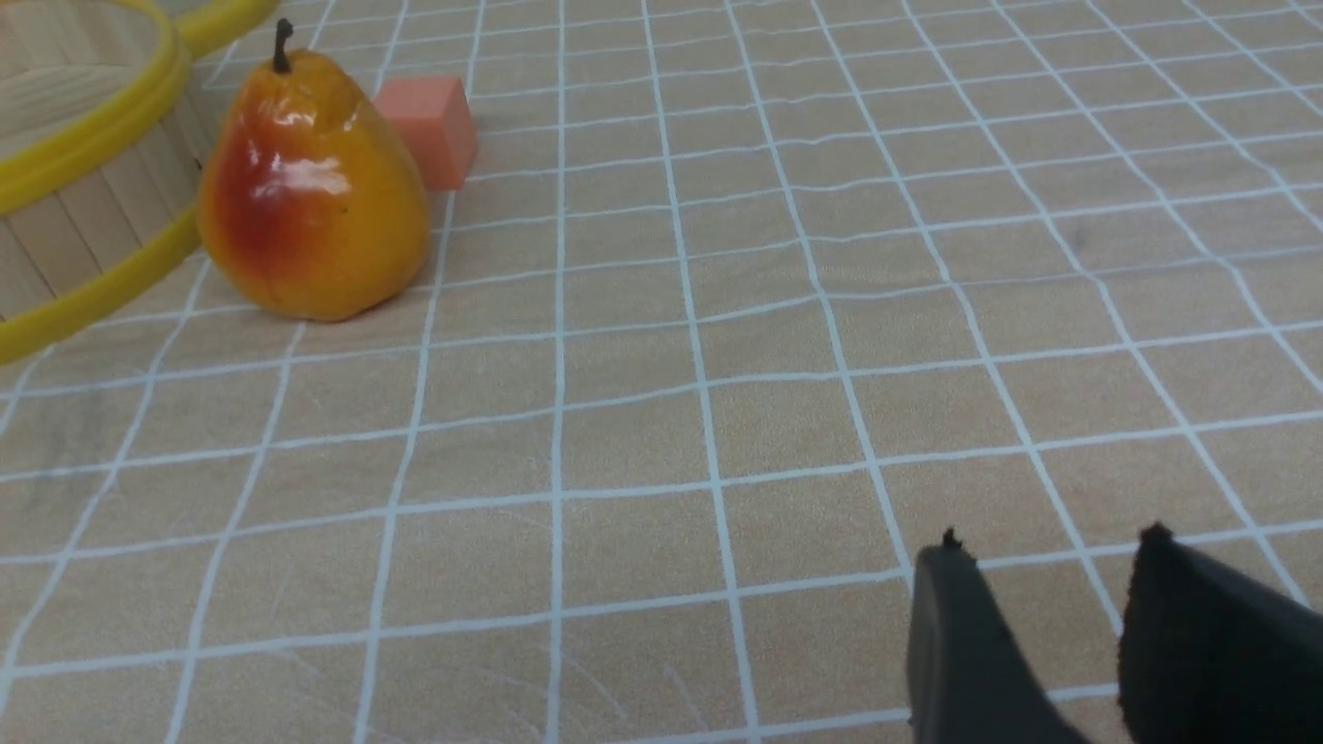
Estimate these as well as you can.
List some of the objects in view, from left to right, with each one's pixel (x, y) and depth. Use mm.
- yellow-rimmed wooden basket: [108, 132], 348 mm
- pink block: [431, 115], 391 mm

